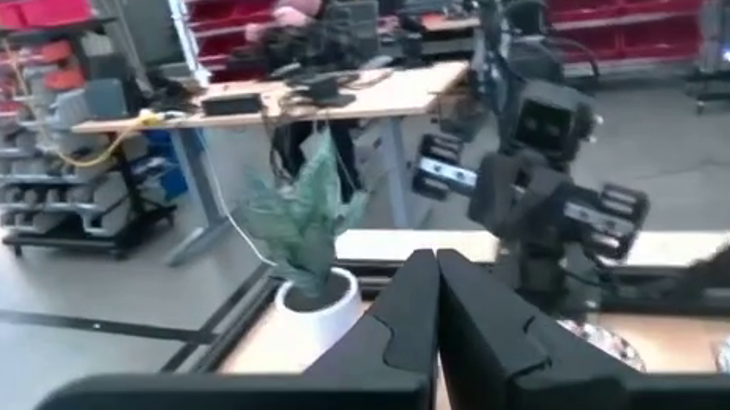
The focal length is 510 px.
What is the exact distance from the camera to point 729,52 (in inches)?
136.64

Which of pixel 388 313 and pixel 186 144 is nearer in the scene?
pixel 388 313

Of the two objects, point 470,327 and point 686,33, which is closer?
point 470,327

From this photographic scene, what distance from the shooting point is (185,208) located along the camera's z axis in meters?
3.483

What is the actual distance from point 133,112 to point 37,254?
136.7cm

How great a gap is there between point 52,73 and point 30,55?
4.85 inches

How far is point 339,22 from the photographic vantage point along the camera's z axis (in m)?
2.683

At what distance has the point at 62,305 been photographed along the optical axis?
264.4 centimetres

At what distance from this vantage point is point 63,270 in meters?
2.994

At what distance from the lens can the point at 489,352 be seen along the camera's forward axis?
0.066m

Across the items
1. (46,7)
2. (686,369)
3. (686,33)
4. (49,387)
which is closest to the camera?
(686,369)

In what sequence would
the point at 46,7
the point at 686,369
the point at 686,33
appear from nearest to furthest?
the point at 686,369 → the point at 46,7 → the point at 686,33

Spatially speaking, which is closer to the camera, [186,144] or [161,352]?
[161,352]

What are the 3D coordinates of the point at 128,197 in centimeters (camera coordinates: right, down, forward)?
(-139.0, -4.5, 307.8)

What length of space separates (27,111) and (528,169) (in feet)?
9.960

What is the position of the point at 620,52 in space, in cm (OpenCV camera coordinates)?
(210.1, -125.1, 403.0)

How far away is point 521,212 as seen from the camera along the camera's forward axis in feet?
1.185

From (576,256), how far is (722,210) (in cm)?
219.6

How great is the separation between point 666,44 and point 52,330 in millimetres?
4526

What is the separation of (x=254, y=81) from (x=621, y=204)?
260.5cm

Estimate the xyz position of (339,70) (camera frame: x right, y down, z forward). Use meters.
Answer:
(-0.130, -0.714, 2.687)

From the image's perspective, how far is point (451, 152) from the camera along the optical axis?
17.04 inches

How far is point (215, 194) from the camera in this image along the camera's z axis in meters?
3.061
